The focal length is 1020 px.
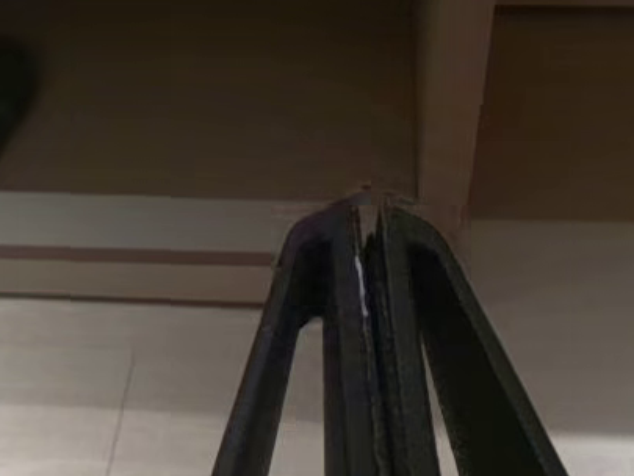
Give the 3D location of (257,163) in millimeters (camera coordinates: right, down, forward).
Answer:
(-61, -74, 1024)

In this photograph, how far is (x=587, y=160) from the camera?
3.705 feet

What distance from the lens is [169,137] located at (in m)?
1.054

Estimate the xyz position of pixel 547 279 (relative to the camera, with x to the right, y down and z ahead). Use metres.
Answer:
(0.224, 0.041, 1.009)

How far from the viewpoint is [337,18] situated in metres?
1.199

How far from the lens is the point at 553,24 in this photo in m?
1.307

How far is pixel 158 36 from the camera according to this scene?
1180 millimetres

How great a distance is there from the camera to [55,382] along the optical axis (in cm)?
92.2

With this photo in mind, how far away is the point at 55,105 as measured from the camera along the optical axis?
1093 millimetres

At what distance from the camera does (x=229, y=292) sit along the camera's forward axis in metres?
0.973

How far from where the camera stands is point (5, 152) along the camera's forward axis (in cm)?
104.0

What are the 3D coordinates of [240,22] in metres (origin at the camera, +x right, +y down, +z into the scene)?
(-0.091, -0.251, 1.198)
